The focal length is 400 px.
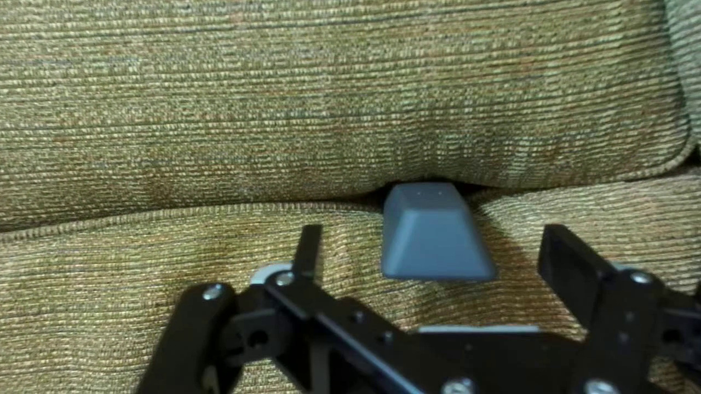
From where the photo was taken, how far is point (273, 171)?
0.703 ft

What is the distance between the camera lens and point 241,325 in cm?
11.0

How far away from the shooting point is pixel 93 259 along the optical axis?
0.688ft

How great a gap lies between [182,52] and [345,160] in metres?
0.092

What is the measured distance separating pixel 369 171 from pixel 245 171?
6.6 cm

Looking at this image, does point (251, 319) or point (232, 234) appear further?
point (232, 234)

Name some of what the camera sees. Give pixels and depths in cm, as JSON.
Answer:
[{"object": "black remote", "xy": [441, 243], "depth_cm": 15.1}]

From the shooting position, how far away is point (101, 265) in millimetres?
209

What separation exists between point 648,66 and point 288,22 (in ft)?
0.562

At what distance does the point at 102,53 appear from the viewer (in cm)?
18.8

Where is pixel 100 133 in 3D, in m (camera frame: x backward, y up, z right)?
(-0.203, 0.033, -0.127)

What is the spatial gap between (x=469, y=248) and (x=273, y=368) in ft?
0.404

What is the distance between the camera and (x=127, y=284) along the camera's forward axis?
8.14 inches

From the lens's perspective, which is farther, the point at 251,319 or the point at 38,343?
the point at 38,343

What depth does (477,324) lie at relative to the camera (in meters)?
0.205

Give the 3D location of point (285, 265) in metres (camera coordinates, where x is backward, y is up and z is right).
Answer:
(-0.204, -0.034, -0.034)

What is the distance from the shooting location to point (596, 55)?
0.188 meters

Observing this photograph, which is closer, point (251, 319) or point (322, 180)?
point (251, 319)
